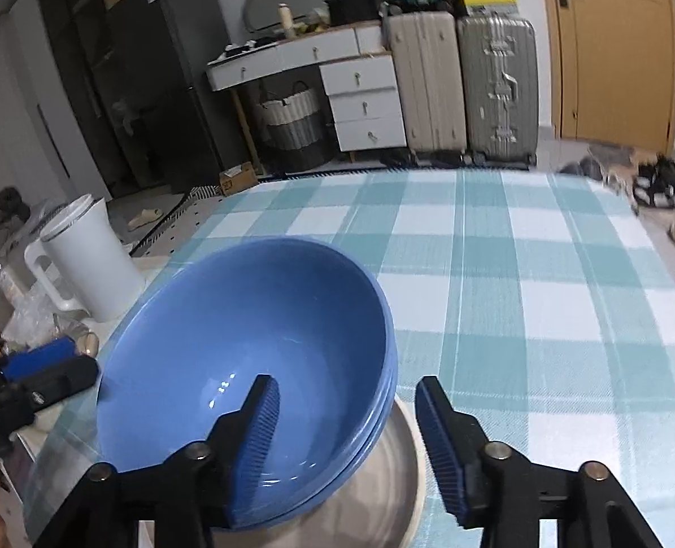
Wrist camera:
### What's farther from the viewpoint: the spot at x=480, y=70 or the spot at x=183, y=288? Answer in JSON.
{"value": "spot at x=480, y=70"}

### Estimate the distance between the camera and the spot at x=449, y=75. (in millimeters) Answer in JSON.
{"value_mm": 1265}

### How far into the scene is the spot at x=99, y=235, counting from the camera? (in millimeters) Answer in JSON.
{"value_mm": 515}

